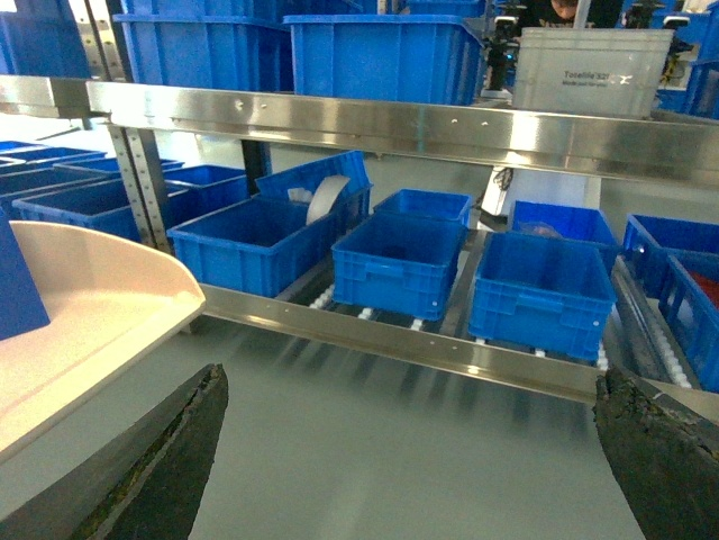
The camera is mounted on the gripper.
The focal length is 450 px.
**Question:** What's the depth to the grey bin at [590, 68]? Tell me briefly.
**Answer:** 1.29m from the camera.

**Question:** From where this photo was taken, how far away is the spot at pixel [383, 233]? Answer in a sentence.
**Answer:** It's roughly 1.59m from the lens.

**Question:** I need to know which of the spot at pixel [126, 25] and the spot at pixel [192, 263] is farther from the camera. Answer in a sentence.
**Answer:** The spot at pixel [192, 263] is deeper.

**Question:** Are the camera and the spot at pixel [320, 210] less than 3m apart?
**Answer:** yes

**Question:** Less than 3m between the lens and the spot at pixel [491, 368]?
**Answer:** yes

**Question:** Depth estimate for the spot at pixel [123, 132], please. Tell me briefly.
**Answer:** About 1.34m from the camera.

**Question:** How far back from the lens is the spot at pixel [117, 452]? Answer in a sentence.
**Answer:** I'd say 0.07m.

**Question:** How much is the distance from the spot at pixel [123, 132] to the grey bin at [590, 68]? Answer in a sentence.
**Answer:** I get 1.39m.

